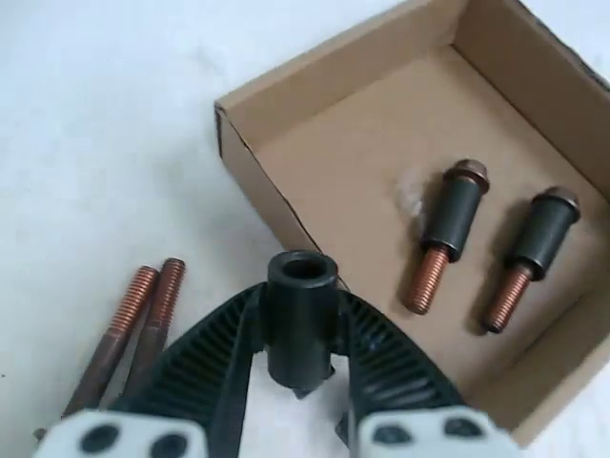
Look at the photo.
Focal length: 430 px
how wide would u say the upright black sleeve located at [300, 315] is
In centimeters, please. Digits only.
2.2
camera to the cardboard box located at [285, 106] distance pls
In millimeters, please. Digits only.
214
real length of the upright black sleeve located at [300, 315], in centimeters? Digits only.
4.3
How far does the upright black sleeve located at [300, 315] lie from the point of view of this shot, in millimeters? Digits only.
119
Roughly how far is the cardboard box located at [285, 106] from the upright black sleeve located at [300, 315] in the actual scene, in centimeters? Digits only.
12.7
